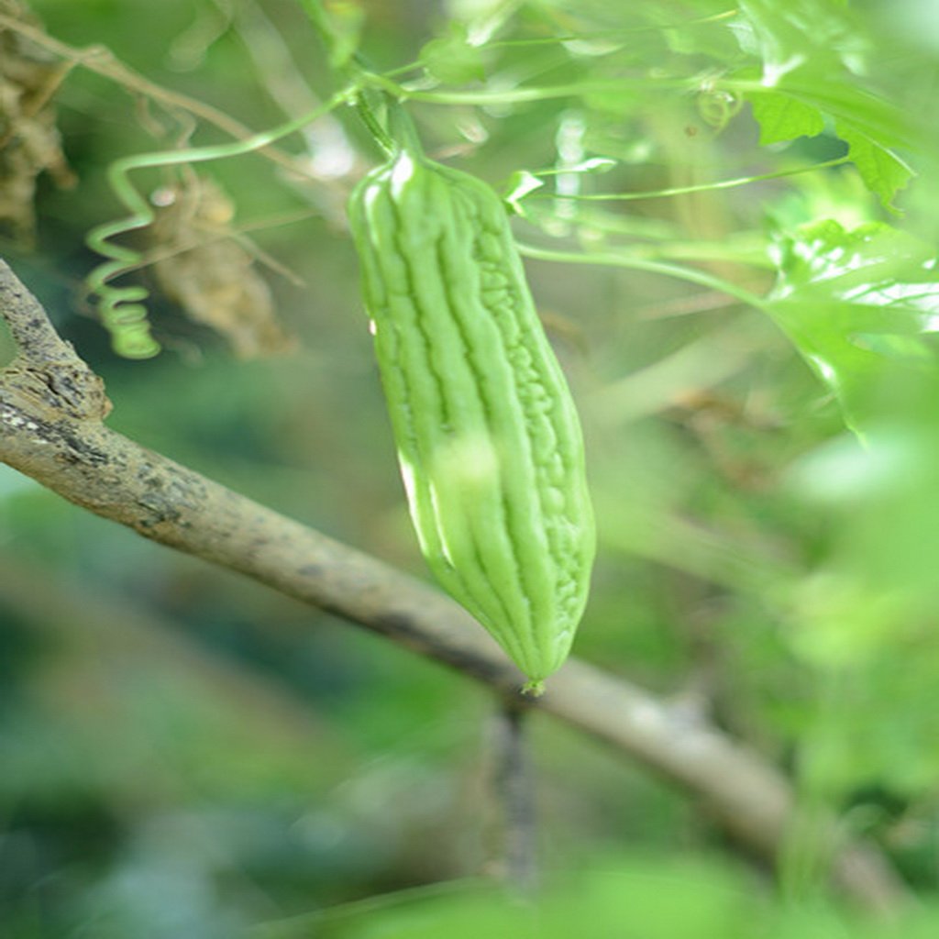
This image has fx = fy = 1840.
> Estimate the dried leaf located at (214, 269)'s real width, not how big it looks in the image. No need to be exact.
4 centimetres
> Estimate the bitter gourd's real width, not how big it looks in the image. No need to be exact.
6 centimetres
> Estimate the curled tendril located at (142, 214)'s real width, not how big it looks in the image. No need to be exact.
2 centimetres
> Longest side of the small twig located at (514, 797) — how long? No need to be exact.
9 centimetres
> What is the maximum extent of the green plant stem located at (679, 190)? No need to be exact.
11 centimetres
